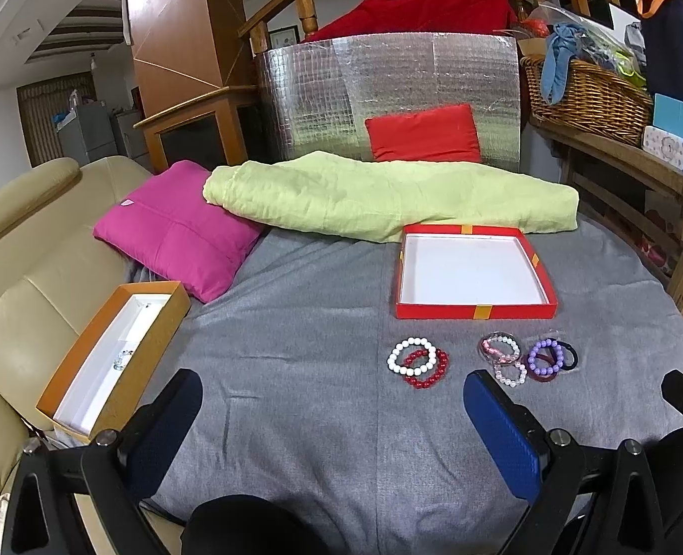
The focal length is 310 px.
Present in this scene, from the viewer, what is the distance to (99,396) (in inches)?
15.32

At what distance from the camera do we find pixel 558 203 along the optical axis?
22.68 inches

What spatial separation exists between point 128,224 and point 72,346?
30.2 centimetres

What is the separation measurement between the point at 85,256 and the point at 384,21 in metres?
1.208

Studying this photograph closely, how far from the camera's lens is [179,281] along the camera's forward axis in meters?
0.554

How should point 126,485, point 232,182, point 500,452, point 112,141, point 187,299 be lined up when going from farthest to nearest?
point 112,141 > point 232,182 > point 187,299 > point 500,452 > point 126,485

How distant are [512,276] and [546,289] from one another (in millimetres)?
75

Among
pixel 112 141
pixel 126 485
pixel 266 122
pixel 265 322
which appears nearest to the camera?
pixel 126 485

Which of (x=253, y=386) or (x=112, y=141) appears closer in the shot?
(x=253, y=386)

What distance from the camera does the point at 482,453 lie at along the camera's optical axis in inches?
10.87

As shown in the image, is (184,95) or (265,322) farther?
(184,95)

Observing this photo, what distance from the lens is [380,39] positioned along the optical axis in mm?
863

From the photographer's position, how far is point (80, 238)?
563 mm

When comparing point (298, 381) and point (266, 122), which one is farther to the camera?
point (266, 122)

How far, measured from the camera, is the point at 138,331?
51.6cm

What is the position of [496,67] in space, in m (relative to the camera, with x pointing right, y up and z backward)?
(0.580, 0.776, -0.835)

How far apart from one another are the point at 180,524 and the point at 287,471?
0.167 m

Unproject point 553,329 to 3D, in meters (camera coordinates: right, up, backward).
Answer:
(0.325, -0.077, -0.385)

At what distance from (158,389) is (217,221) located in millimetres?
388

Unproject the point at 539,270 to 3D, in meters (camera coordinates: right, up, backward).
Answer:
(0.358, 0.015, -0.475)

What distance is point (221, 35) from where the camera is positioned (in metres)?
0.784

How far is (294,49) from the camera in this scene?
0.907 metres

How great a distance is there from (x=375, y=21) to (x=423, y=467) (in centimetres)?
127.2
